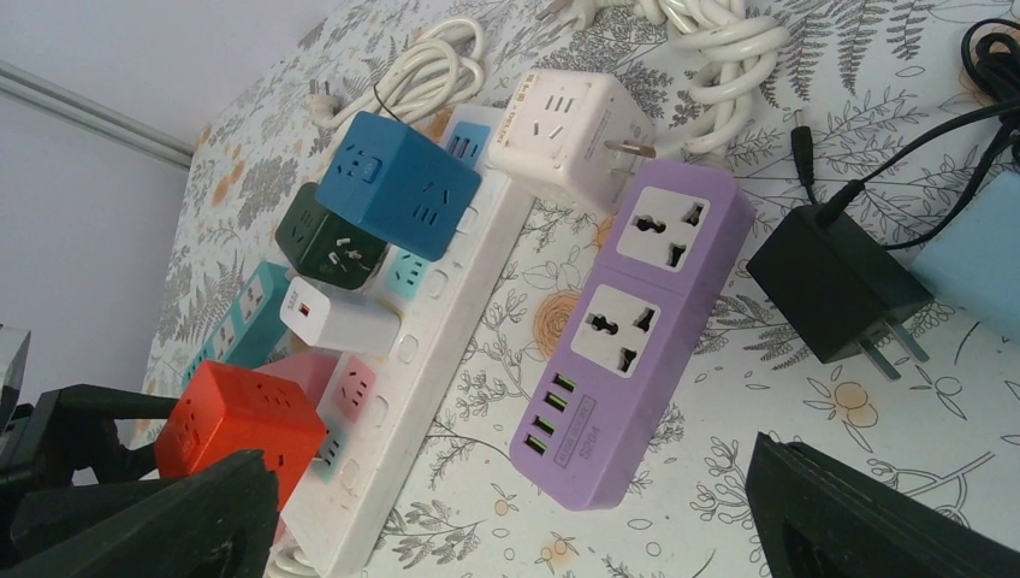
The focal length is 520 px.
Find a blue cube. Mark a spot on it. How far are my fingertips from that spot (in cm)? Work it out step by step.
Where the fingertips would meet: at (522, 477), depth: about 9.5 cm
Blue cube: at (398, 187), depth: about 27.1 cm
Ahead = object depth - fingertip depth = 27.1 - 9.5 = 17.6 cm
Right of the fingertips: about -6.1 cm
Down from the fingertips: about -9.0 cm
Distance = sqrt(ahead^2 + right^2 + down^2) = sqrt(17.6^2 + (-6.1)^2 + (-9.0)^2) = 20.7 cm
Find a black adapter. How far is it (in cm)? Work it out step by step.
Pixel: (844, 294)
Opposite edges: (804, 340), (889, 255)
Size in pixels = sqrt((889 - 804)^2 + (340 - 255)^2) = 120 px
True size: about 4.0 cm
Distance = focal length * true size / size in pixels = 520 * 4.0 / 120 = 17.3 cm
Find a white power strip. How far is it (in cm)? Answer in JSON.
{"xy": [437, 292], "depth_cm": 30.5}
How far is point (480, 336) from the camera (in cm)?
31.7
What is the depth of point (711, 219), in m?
0.21
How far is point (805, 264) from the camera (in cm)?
18.6
